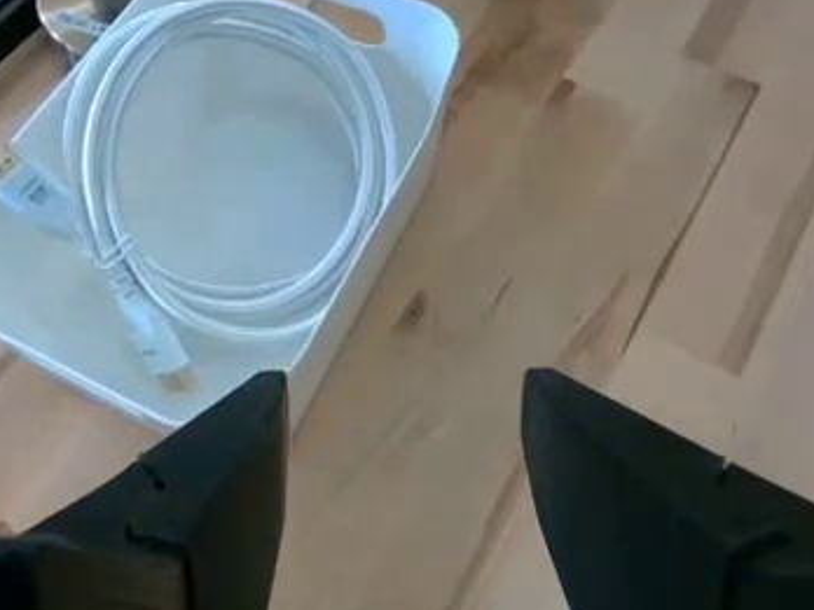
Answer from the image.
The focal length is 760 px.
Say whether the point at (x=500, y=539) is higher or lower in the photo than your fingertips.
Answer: lower
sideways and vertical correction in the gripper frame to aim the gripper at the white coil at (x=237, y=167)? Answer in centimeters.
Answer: left by 5.9 centimeters, down by 2.4 centimeters
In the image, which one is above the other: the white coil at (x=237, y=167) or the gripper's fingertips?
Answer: the white coil at (x=237, y=167)
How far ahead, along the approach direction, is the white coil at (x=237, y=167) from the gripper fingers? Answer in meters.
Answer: about 0.264 meters
